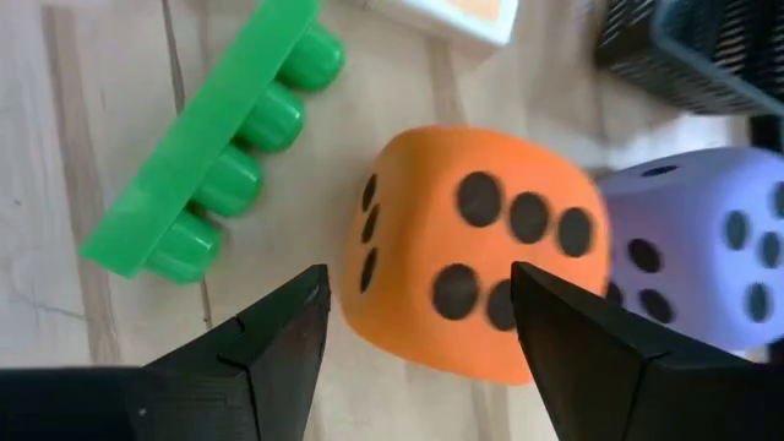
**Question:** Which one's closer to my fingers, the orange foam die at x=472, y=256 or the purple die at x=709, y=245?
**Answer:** the orange foam die

